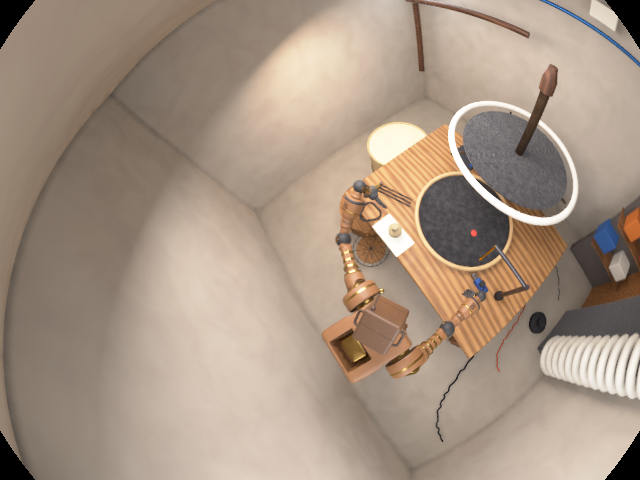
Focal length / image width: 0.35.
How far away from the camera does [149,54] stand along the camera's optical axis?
1.07 meters

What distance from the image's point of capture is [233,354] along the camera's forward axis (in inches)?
43.08

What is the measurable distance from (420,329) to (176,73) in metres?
3.59

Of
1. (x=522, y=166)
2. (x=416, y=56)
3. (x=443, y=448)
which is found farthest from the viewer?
(x=416, y=56)

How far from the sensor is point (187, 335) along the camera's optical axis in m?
0.89

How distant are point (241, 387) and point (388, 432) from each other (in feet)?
6.67

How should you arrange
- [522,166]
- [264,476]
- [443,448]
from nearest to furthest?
[264,476] < [522,166] < [443,448]

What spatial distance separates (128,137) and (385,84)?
3245 mm

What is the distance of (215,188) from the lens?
2501 mm

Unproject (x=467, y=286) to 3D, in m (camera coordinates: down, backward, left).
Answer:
(0.375, -1.515, -1.190)

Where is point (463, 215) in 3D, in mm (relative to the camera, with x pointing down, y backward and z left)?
(-216, -1694, -1266)

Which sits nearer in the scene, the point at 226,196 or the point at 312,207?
the point at 226,196

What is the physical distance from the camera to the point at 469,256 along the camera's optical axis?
1572 mm

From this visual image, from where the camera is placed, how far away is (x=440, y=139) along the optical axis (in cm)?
202.0

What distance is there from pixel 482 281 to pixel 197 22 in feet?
10.60

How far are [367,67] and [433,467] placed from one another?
16.167 ft

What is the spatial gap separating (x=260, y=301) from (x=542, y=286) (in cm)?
318.2

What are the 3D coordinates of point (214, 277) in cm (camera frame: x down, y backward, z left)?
(26.2, -143.7, 73.8)

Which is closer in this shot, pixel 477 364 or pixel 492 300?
pixel 492 300

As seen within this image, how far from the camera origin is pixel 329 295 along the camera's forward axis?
2.62 meters

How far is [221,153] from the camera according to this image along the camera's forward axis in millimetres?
2374

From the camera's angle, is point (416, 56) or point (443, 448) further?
point (416, 56)

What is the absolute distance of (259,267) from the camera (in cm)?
228.1
